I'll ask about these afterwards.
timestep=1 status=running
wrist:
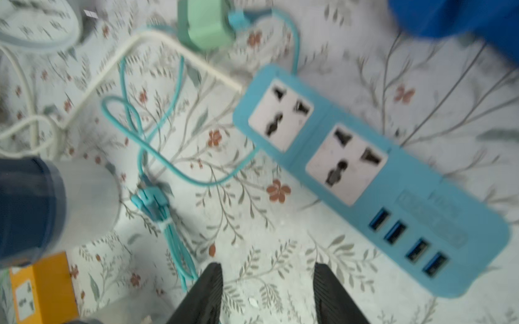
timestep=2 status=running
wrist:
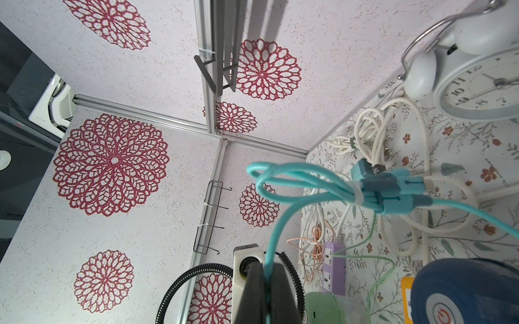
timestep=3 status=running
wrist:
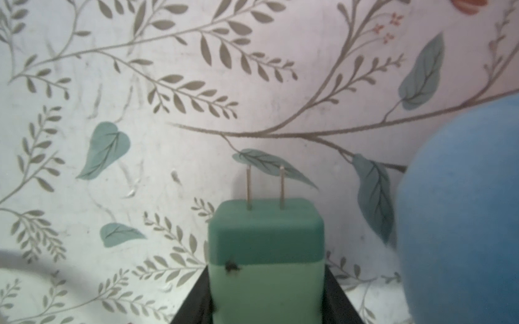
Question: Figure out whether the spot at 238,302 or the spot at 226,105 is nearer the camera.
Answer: the spot at 238,302

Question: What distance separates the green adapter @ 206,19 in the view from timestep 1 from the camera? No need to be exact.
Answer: 176 millimetres

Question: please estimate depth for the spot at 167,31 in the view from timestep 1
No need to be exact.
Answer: 229 millimetres

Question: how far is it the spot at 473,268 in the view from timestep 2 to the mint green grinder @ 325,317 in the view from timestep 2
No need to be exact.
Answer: 282 millimetres

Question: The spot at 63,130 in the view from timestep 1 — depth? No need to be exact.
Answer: 292 millimetres

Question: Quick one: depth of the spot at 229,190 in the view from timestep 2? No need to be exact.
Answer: 859 millimetres

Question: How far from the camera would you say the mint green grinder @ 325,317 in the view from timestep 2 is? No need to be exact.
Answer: 368 millimetres

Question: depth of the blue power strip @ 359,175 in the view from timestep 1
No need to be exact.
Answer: 120 millimetres

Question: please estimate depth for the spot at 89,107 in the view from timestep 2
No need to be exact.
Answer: 833 millimetres

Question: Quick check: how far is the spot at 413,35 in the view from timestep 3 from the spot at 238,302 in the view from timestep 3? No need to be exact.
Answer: 123 millimetres

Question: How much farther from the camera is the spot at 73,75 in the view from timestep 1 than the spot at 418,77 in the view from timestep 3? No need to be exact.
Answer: 206 millimetres

